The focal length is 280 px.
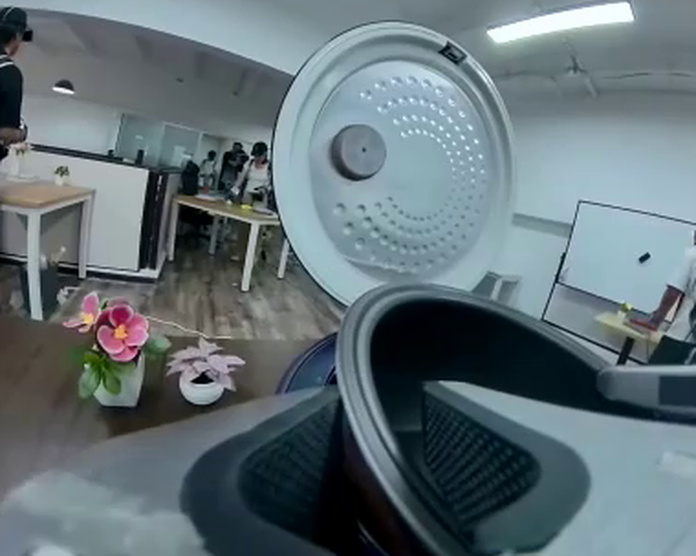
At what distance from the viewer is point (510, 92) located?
2.72 metres

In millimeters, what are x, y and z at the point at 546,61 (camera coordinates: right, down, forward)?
(2105, -2320, 1983)

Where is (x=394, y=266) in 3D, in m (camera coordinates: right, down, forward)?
(0.042, -0.010, 0.244)

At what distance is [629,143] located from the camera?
172.0 centimetres

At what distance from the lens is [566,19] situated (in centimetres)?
106.7

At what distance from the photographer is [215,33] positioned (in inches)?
68.65

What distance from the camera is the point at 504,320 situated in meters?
0.17

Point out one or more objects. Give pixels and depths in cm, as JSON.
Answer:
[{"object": "lid", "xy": [392, 163], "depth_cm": 21.8}, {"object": "pot", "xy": [517, 339], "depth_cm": 17.4}]

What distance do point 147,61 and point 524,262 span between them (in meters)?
6.32

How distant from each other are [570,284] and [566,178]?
3.845 feet

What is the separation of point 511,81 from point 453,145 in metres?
3.65

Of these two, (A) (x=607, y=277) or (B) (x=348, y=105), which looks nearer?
(B) (x=348, y=105)

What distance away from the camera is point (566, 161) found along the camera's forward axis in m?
2.30

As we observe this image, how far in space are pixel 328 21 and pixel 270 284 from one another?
2.81 meters

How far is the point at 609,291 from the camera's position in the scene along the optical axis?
6.325ft

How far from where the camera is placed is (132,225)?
200.2 centimetres

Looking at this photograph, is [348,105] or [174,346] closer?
[348,105]

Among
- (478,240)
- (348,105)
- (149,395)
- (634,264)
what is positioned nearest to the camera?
(348,105)
